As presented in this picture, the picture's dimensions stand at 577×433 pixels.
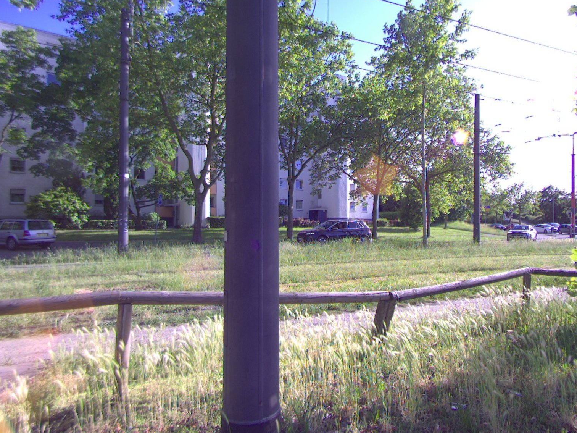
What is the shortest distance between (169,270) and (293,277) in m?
3.34

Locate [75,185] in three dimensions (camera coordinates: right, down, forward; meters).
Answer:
(-20.33, -2.87, 37.04)

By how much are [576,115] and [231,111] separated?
492 centimetres

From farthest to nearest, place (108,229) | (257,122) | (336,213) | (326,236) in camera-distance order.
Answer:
(336,213) > (108,229) > (326,236) > (257,122)

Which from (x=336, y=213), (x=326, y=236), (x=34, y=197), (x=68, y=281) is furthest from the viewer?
(x=336, y=213)

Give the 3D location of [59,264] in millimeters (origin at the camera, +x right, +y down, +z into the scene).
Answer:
(-5672, 1150, 9647)

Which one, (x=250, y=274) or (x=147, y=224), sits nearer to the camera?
(x=250, y=274)

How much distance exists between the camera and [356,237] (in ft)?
59.1

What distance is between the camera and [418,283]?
7.32 metres

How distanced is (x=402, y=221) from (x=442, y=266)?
48789 mm

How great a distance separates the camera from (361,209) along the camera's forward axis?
59883 mm

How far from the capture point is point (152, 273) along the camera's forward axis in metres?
8.31

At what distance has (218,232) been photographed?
83.7 inches

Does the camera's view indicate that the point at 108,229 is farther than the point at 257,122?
Yes

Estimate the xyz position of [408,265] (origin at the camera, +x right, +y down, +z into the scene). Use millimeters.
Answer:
(3406, 1329, 10514)

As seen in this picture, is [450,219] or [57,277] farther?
[450,219]

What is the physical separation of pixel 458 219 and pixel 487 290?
2397 inches

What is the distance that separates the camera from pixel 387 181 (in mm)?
41255

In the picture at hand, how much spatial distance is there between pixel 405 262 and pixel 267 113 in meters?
9.57

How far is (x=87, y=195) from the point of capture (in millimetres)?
39455

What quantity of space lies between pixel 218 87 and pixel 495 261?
11.8 meters

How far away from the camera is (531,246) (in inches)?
696

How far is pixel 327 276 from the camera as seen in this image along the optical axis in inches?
348
